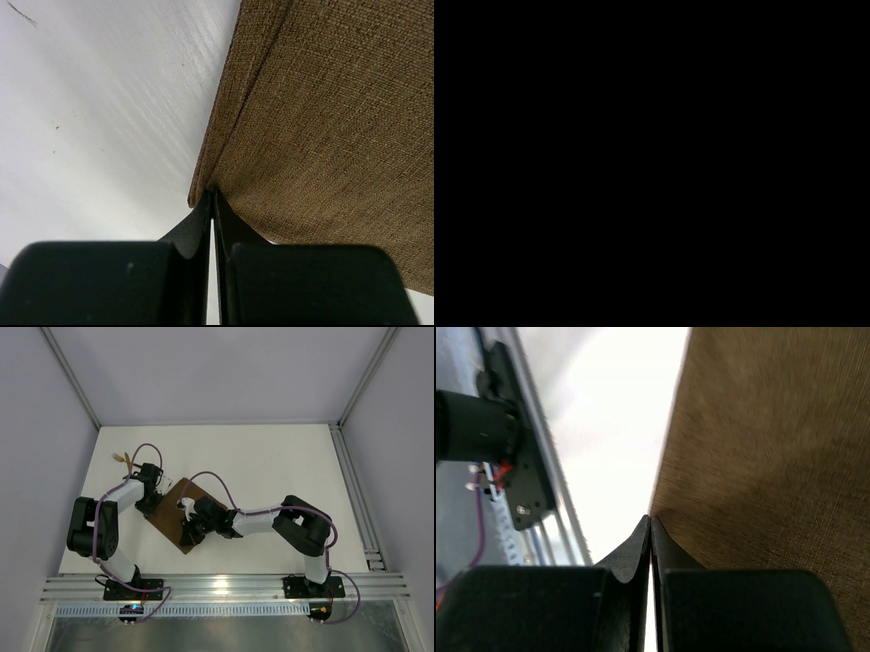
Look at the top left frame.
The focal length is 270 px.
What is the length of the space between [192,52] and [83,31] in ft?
0.15

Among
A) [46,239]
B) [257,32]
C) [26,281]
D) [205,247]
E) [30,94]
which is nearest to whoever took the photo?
[26,281]

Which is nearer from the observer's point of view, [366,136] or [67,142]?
[366,136]

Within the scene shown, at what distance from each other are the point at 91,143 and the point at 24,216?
0.12 meters

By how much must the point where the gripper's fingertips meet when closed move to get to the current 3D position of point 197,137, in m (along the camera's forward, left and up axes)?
(-0.015, 0.006, 0.032)

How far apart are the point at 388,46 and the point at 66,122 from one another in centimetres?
15.0

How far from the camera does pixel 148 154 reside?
0.486 ft

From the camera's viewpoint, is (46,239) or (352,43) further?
(46,239)

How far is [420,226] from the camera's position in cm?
13.7

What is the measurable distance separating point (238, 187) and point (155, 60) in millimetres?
75

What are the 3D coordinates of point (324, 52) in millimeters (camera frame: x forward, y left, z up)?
(97, -39, 41)

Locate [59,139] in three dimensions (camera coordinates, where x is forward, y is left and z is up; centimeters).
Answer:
(15.3, 9.0, 1.5)

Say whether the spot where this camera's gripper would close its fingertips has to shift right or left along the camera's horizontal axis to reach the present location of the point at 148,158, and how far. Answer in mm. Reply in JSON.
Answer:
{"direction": "left", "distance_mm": 34}

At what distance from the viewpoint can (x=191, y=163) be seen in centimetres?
14.7

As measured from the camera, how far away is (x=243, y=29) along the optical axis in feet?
0.32

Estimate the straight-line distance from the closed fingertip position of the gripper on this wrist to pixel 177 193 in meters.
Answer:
0.03

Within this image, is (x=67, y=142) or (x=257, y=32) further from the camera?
(x=67, y=142)

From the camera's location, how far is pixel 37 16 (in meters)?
0.11

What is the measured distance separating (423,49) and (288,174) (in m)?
0.07

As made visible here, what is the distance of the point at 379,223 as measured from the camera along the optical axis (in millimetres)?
142

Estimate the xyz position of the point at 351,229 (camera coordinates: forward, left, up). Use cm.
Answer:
(14.9, -7.5, -3.6)

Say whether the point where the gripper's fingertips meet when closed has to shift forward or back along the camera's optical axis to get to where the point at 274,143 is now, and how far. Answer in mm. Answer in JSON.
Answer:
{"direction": "back", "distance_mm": 24}

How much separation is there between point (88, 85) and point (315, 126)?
0.10 m

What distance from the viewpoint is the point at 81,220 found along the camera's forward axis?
0.671 ft

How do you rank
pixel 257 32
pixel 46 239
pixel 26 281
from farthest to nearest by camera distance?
pixel 46 239 → pixel 257 32 → pixel 26 281

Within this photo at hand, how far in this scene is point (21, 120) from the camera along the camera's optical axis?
5.87 inches

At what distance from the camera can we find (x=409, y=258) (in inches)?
6.01
